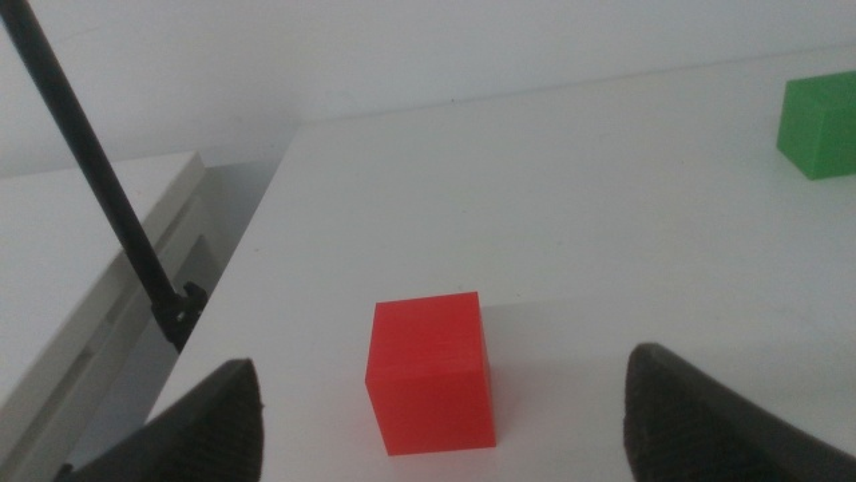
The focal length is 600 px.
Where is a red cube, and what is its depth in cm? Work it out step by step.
Location: (430, 370)
Edge pixels: (420, 298), (434, 450)
Apparent size = √((434 − 420)² + (450 − 298)²) = 153 px
Physical size ≈ 6.8 cm
Depth = focal length × physical size / apparent size = 600 × 6.8 / 153 = 26.7 cm
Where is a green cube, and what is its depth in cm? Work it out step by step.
Location: (816, 142)
Edge pixels: (816, 76), (816, 178)
Apparent size = 178 − 76 = 102 px
Physical size ≈ 7.1 cm
Depth = focal length × physical size / apparent size = 600 × 7.1 / 102 = 41.8 cm
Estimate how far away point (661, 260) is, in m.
0.361
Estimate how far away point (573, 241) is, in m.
0.393
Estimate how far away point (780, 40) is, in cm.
57.4
